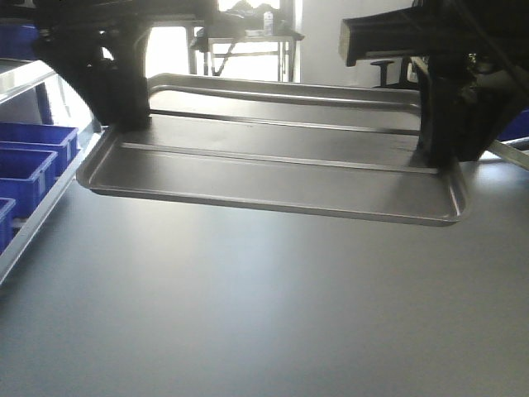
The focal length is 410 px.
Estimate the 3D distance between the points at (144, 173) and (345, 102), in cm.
17.2
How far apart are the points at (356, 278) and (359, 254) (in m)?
0.164
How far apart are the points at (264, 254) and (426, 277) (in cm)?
67.0
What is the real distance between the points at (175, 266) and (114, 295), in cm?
27.5
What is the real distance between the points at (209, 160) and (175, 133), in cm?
4.1
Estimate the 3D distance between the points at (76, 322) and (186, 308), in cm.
37.8
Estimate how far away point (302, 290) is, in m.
1.546
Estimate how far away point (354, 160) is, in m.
0.278
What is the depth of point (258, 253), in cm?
180.9
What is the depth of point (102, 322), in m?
1.408
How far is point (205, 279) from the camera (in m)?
1.627
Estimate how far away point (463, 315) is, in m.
1.395
